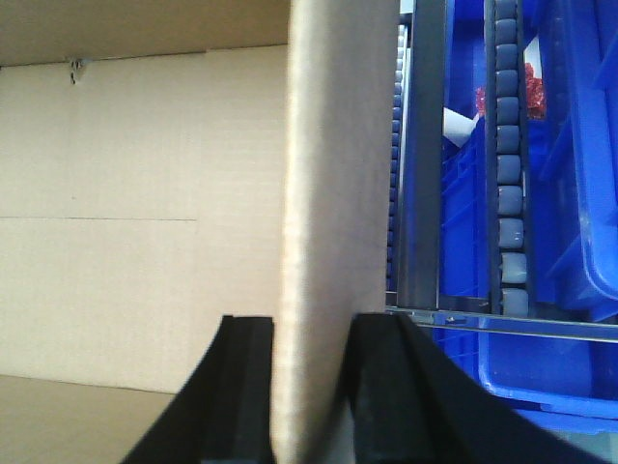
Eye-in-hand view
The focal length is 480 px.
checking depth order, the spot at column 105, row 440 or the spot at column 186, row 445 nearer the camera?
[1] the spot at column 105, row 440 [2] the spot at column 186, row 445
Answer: [2]
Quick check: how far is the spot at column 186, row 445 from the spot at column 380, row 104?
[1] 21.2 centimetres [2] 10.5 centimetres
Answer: [2]
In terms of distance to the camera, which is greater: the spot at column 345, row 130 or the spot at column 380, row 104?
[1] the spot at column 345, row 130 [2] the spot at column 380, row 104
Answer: [2]
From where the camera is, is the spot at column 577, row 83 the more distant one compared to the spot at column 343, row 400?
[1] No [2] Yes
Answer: [2]
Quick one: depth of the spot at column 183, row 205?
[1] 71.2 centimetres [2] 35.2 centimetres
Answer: [2]
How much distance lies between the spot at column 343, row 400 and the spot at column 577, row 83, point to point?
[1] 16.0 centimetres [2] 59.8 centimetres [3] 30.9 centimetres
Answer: [3]
